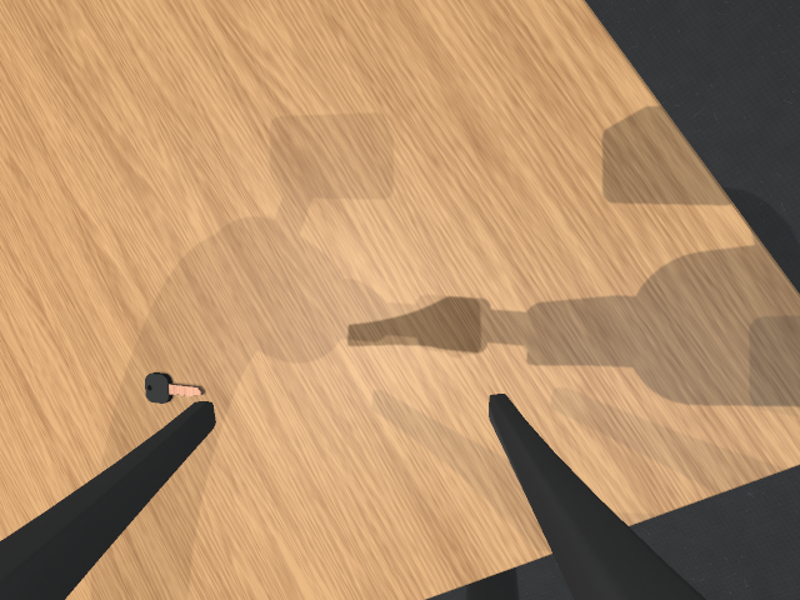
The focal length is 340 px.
[INFO] the key located at (165, 388) left or right of hand: left
[INFO] the surface at (128, 306) lateral displacement relative to the gripper: left: 7.0 in
[INFO] fingertip-to-surface at (415, 98) displacement: right: 1.1 in / up: 5.5 in / forward: 3.2 in
[INFO] the key located at (165, 388) depth estimate: 9.3 in
[INFO] Image-frame vertical shift to point the gripper at the surface at (263, 590): down
[INFO] the surface at (263, 590) left/right from fingers: left: 2.9 in
[INFO] the surface at (263, 590) forward separation from the fingertips along the approach axis: 2.4 in
